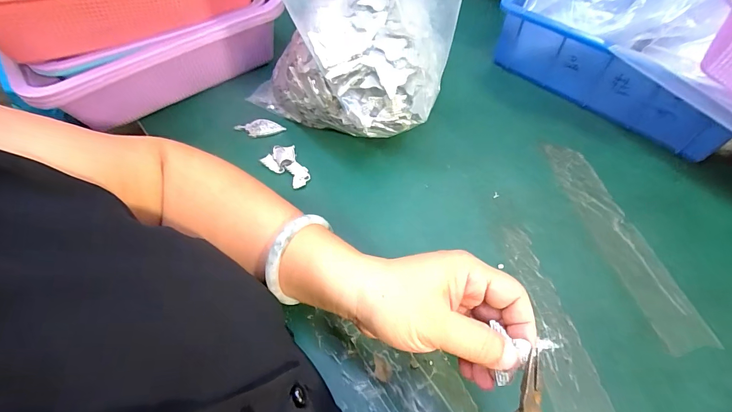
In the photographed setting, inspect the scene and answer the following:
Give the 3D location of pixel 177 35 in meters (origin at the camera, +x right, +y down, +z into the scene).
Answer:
(-0.212, -0.191, 0.394)

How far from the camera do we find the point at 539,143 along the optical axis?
41.8 centimetres

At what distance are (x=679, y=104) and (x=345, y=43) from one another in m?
0.355

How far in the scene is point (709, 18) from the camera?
0.375 meters

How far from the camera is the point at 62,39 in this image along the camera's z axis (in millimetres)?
349

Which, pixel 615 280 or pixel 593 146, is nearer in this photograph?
pixel 615 280

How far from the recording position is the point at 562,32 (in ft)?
1.333

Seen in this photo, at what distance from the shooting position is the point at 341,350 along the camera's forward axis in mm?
294

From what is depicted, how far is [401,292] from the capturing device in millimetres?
206

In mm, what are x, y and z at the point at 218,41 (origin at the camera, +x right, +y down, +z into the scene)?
(-172, -191, 409)

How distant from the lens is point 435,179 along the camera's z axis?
1.278 feet

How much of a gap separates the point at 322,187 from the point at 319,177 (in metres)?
0.013

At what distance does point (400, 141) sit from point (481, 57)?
0.661ft

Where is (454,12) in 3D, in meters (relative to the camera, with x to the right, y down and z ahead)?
(0.069, -0.151, 0.273)

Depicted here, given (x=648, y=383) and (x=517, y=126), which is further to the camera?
(x=517, y=126)

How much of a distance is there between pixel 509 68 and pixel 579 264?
0.291 metres

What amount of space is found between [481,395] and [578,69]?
38.3 centimetres

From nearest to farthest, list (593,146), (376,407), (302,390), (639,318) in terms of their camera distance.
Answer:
(302,390) → (376,407) → (639,318) → (593,146)

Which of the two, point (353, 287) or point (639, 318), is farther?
point (639, 318)

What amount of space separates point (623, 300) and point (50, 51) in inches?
23.49

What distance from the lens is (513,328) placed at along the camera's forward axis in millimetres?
211

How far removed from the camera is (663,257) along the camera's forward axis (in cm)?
33.1

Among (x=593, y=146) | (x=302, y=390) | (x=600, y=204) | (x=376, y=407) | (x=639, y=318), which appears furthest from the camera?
(x=593, y=146)
